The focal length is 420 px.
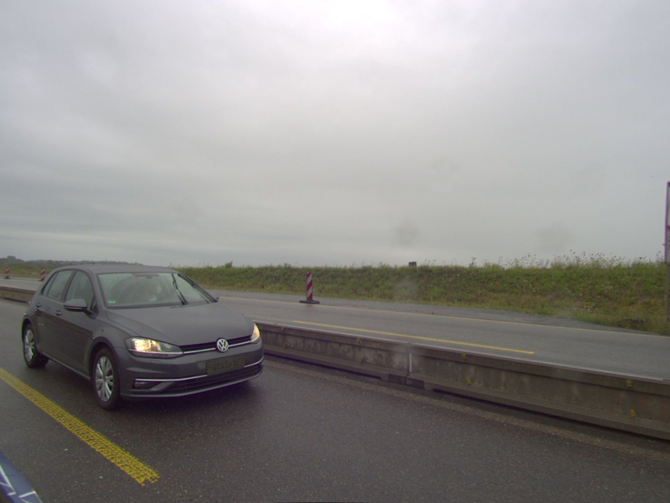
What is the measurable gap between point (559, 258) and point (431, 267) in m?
6.55

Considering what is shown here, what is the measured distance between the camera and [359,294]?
23.6 m

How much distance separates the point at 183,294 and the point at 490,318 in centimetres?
906

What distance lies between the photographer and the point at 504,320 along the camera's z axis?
38.8 ft

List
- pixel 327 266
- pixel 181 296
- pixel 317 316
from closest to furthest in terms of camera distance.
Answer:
pixel 181 296 < pixel 317 316 < pixel 327 266

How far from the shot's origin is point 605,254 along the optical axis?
68.2 ft

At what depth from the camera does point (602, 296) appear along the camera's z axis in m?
16.8

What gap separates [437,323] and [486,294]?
10.1 meters

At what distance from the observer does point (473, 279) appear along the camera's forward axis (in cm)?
2169

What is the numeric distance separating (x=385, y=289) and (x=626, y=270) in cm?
1121

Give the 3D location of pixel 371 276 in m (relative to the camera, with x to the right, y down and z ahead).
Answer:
(2.19, 1.47, 25.57)

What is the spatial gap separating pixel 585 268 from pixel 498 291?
419 centimetres

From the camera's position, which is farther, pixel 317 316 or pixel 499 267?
pixel 499 267

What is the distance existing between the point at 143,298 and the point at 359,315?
714cm

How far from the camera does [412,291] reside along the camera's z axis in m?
22.0

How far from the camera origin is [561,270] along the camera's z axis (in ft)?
68.3

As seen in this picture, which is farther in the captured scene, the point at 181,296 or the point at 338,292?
the point at 338,292

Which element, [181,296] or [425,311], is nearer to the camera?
[181,296]

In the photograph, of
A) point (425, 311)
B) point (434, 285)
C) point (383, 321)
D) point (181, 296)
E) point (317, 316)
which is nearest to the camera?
point (181, 296)

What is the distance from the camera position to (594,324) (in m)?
11.0

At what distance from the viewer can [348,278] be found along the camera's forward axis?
26.4m

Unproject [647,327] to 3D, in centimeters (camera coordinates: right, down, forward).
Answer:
(786, 187, 1074)

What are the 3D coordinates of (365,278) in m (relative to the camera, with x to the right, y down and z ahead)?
(1.85, 1.60, 25.42)
